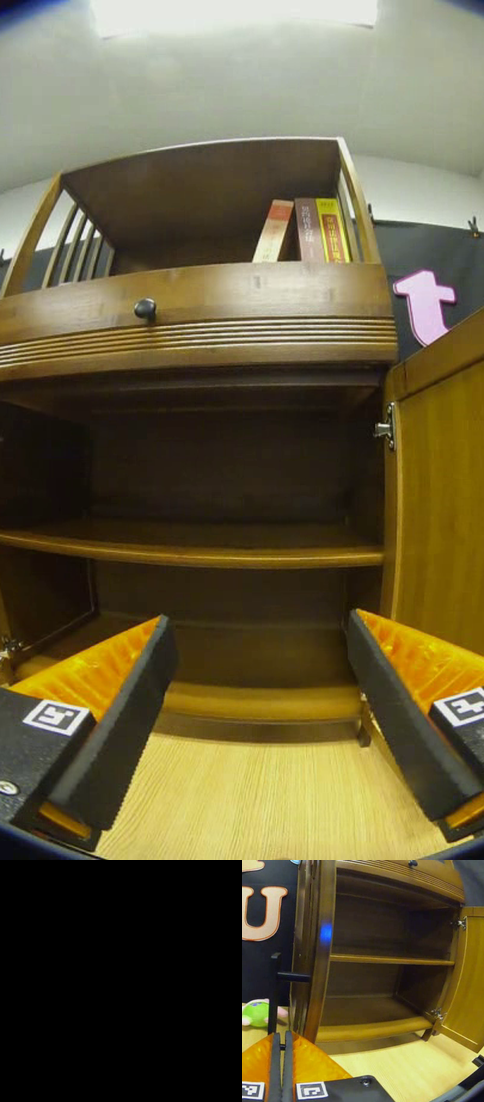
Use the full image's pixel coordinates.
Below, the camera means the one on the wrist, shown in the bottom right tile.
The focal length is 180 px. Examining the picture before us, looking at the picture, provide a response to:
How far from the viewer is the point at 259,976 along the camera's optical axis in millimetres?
732

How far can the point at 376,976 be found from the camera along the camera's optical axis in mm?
766

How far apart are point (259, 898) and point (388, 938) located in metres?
0.598

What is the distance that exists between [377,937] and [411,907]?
0.214m

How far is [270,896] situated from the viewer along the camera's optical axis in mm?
594

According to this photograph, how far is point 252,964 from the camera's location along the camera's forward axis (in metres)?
0.699

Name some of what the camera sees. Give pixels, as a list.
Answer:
- green plush toy (255,1013)

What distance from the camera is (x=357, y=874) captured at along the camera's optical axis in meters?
0.354

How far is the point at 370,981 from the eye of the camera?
2.501 feet

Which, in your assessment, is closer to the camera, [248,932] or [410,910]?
[248,932]

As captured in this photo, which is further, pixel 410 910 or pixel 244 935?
pixel 410 910

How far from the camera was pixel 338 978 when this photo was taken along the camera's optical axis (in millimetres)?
697

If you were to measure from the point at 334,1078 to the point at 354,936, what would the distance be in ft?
2.092

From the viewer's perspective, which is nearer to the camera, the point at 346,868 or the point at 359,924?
the point at 346,868

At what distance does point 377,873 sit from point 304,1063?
16.55 inches

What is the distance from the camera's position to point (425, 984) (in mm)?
686

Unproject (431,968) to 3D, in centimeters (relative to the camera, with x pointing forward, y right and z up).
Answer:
(66.3, 27.6, 4.0)

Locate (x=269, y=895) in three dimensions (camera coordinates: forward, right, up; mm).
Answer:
(591, -373, 418)
